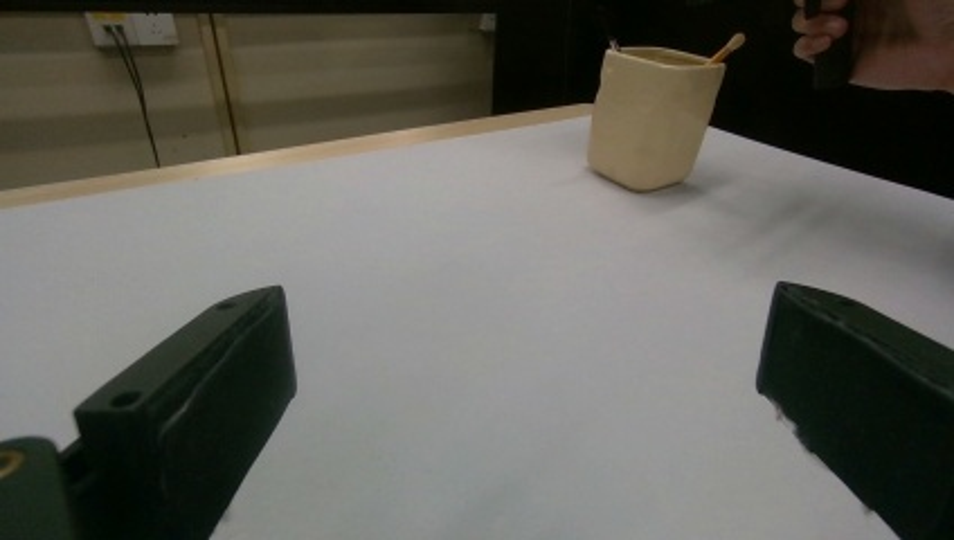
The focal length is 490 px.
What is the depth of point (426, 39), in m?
1.650
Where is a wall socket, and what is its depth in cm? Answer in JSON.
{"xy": [147, 28], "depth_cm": 115.8}
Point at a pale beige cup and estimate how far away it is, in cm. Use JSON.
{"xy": [660, 84], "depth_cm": 38.6}
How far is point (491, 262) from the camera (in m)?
0.328
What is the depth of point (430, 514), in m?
0.179
